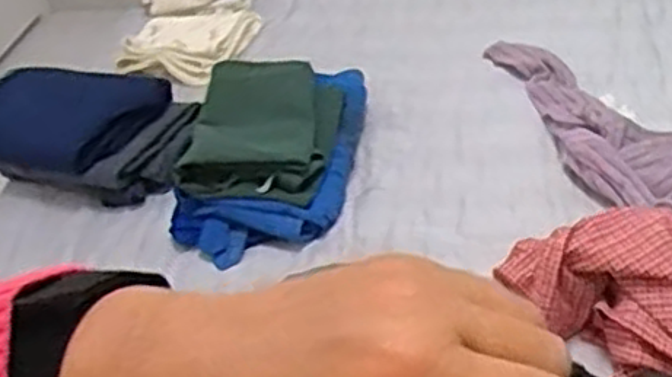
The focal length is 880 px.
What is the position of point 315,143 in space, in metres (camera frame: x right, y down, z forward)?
(-0.027, -0.063, 1.240)

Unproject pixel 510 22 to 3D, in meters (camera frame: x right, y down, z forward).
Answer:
(0.315, -0.301, 1.564)

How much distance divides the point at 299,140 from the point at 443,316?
1016 millimetres

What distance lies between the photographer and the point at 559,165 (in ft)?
4.075

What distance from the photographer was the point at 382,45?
163.1 centimetres

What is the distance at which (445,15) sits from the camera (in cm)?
166.4

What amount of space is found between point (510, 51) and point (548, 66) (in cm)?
8.5

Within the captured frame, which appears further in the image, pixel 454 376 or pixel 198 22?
pixel 198 22

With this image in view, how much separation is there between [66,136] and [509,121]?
68.9 centimetres

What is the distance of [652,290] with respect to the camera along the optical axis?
0.933 meters

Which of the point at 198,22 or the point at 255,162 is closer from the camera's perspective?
the point at 255,162

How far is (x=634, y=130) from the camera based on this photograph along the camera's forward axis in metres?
1.248

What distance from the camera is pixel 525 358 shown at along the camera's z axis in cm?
23.5

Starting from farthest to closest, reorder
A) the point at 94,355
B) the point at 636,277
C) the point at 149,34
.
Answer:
the point at 149,34, the point at 636,277, the point at 94,355

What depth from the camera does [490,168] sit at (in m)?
1.281

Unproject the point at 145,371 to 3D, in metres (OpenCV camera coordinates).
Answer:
(-0.050, 0.049, 0.253)

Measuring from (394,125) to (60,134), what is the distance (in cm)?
51.7

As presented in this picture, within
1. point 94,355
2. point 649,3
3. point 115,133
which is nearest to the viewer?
point 94,355

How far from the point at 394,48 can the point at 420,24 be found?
0.094 meters

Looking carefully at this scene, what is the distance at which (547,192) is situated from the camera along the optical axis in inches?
47.70

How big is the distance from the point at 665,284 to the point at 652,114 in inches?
18.57

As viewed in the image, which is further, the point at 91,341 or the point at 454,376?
the point at 91,341

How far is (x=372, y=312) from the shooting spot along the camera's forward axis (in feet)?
0.784
